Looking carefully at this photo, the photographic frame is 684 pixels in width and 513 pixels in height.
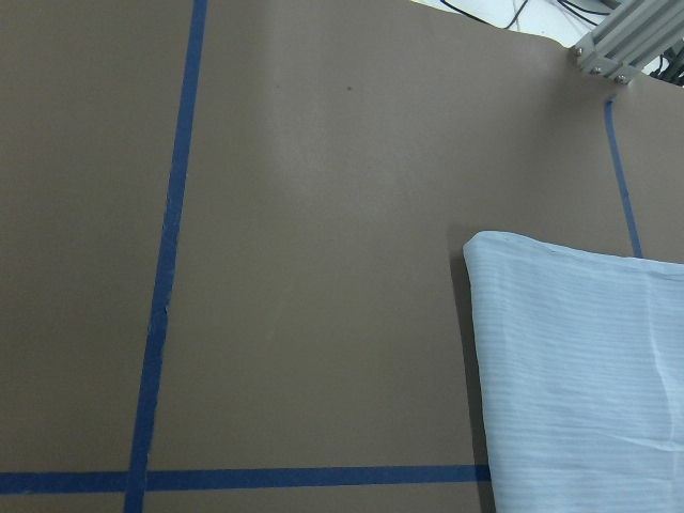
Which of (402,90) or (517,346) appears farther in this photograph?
(402,90)

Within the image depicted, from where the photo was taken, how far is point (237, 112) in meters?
0.353

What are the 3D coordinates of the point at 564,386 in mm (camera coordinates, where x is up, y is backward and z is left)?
(-94, -369, -165)

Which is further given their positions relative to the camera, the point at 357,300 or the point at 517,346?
the point at 517,346

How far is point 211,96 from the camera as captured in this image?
0.350 metres

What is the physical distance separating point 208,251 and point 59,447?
0.432ft

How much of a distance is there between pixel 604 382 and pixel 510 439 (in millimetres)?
104

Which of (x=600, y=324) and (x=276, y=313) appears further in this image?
(x=600, y=324)

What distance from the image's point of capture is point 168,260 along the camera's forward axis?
30.2 centimetres

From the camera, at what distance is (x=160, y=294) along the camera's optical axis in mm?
293

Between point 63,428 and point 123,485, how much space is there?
1.68 inches

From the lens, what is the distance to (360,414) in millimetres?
309

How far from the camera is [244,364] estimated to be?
0.295 metres

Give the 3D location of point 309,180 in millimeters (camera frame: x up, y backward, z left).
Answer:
(57, -355, 24)

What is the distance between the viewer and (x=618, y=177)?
47.2cm

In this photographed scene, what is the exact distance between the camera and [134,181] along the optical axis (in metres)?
0.311

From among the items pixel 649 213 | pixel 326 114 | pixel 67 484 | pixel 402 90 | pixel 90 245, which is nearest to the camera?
pixel 67 484

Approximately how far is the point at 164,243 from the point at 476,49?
340mm

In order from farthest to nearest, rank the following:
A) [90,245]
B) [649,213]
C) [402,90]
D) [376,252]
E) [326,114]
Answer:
1. [649,213]
2. [402,90]
3. [326,114]
4. [376,252]
5. [90,245]

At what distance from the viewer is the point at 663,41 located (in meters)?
0.465

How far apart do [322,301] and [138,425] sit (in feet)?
0.423

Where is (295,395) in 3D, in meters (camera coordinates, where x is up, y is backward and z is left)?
(-0.082, -0.300, 0.028)

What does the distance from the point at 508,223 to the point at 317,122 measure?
174 mm
